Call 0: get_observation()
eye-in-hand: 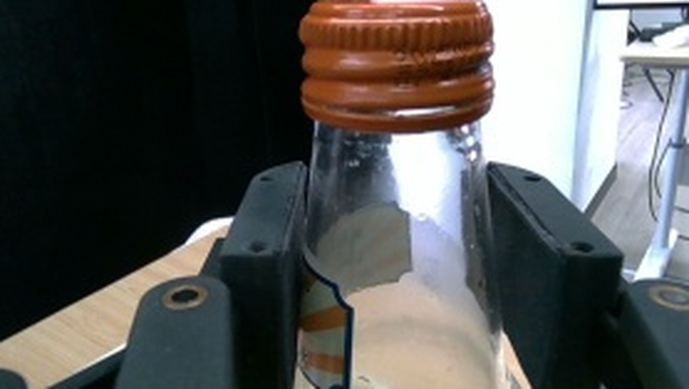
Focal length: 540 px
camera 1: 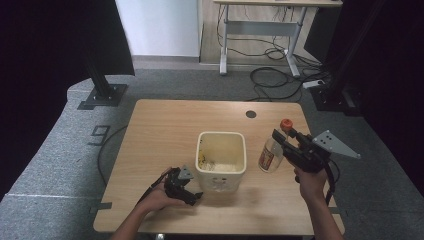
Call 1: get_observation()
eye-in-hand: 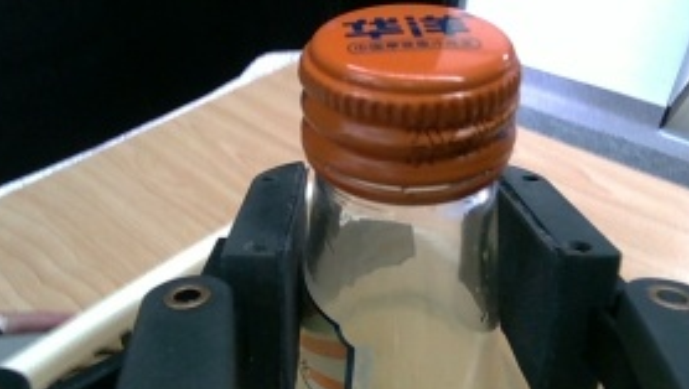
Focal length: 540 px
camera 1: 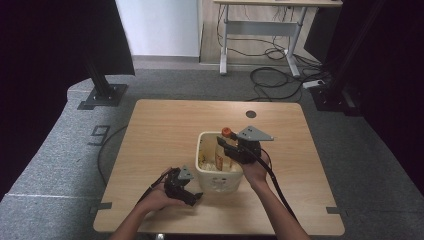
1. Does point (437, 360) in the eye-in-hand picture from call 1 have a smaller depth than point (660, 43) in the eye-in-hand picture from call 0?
yes
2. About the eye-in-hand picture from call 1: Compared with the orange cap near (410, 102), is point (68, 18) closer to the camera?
no
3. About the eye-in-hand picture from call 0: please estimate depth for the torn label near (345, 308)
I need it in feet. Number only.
0.3
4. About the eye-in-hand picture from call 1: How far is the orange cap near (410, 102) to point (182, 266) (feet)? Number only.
0.4
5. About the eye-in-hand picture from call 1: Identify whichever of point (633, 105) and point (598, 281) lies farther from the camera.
point (633, 105)
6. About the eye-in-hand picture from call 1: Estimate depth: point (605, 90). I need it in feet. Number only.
5.6
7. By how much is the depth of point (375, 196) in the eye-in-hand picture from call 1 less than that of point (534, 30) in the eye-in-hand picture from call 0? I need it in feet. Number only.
5.2
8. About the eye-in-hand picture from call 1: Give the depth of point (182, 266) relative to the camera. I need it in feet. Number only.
0.6
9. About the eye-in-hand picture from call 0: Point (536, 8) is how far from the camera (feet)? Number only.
5.4
